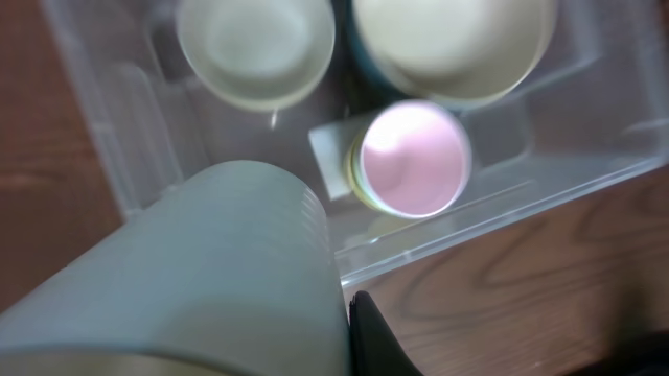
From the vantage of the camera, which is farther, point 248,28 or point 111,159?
point 248,28

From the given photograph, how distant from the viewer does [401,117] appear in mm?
226

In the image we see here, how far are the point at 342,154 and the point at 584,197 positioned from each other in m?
0.297

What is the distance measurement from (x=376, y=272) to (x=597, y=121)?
0.802 ft

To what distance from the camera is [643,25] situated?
244 millimetres

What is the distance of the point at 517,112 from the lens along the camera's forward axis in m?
0.375

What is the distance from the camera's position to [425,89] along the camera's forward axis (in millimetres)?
300

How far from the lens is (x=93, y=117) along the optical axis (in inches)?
7.30

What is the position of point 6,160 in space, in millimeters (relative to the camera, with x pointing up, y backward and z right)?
(25, -295, -289)

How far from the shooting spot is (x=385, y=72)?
0.253 meters

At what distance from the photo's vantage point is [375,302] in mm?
359

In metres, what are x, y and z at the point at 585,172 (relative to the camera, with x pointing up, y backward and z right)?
(0.013, -0.271, 0.201)

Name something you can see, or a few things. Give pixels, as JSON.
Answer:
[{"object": "grey-green cup", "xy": [210, 282]}]

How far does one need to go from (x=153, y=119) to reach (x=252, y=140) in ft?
0.359

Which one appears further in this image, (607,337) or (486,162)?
(607,337)

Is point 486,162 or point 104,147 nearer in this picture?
point 104,147

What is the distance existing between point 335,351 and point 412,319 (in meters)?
0.334

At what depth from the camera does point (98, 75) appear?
7.49 inches
